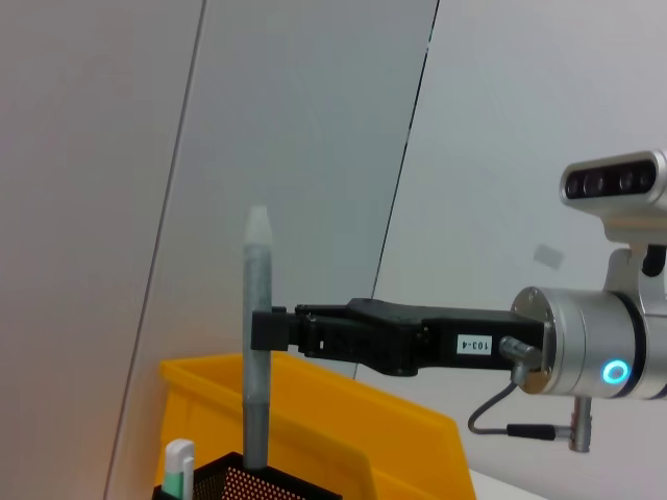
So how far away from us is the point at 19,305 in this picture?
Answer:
Approximately 37.4 centimetres.
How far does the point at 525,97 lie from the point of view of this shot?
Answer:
It's roughly 74.8 centimetres from the lens.
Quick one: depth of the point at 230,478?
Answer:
Looks like 36.6 centimetres.
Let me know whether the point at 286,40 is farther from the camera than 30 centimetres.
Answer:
yes
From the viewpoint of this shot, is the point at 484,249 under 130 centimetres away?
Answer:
yes
